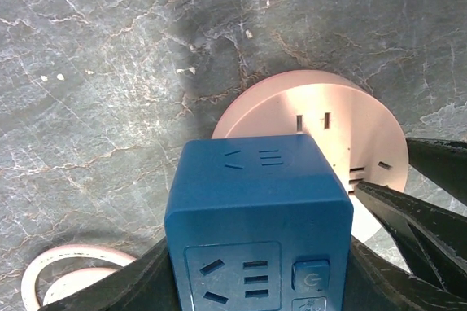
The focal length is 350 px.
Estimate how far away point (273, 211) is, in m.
0.106
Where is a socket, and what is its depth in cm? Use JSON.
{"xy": [305, 101], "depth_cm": 15.2}
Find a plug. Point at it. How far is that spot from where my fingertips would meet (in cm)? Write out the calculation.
Where the fingertips would meet: at (262, 239), depth: about 14.9 cm
Plug: at (257, 222), depth: about 10.7 cm
Ahead = object depth - fingertip depth = 10.7 - 14.9 = -4.2 cm
Right of the fingertips: about -0.1 cm
Down from the fingertips: about -1.0 cm
Total distance = sqrt(ahead^2 + right^2 + down^2) = sqrt((-4.2)^2 + (-0.1)^2 + (-1.0)^2) = 4.3 cm
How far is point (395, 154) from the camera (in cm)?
17.1
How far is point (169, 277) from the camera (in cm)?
11.4
